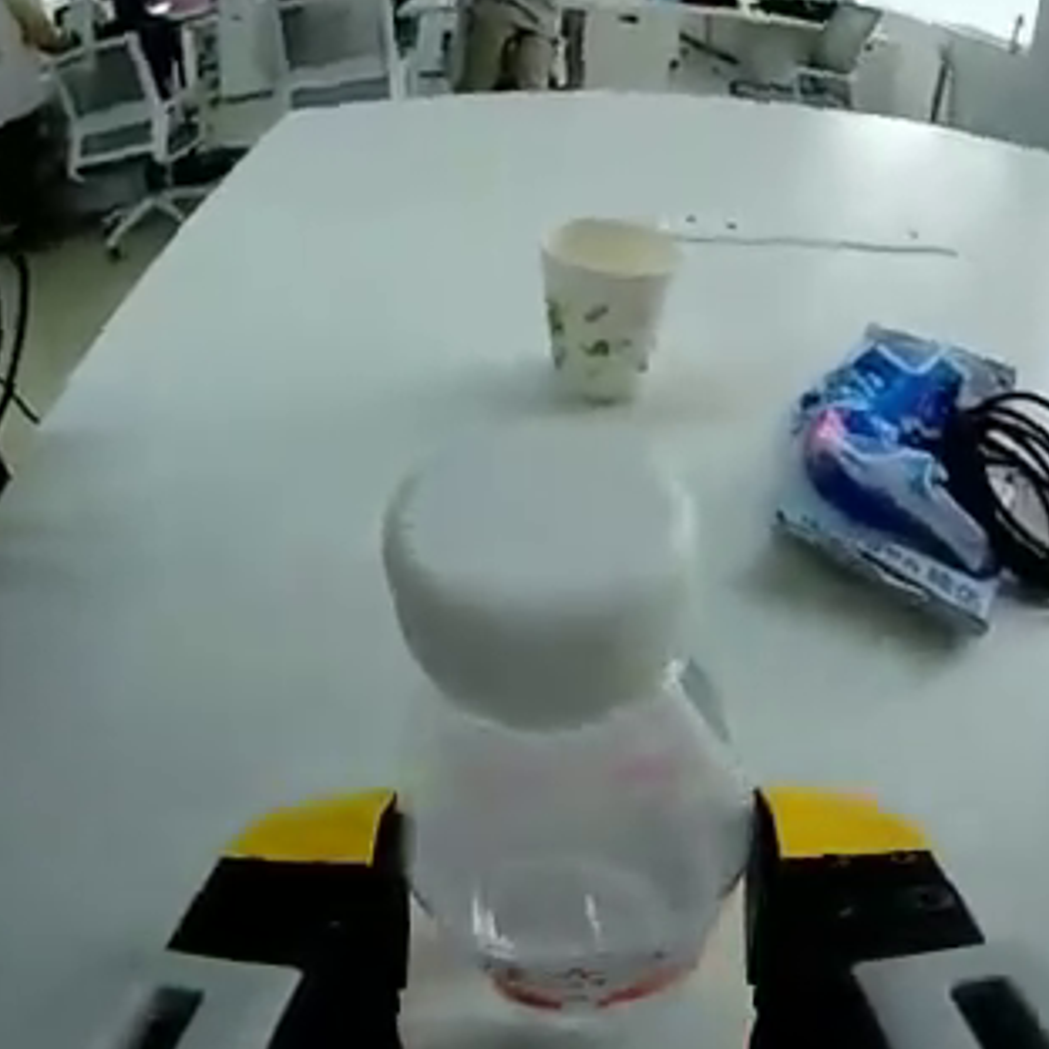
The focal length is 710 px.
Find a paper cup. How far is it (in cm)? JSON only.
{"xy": [596, 297], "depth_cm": 32.9}
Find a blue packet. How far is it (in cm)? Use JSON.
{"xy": [865, 499], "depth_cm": 29.9}
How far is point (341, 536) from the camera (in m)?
0.305
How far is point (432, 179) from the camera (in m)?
0.656
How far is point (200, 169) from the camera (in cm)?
264.1
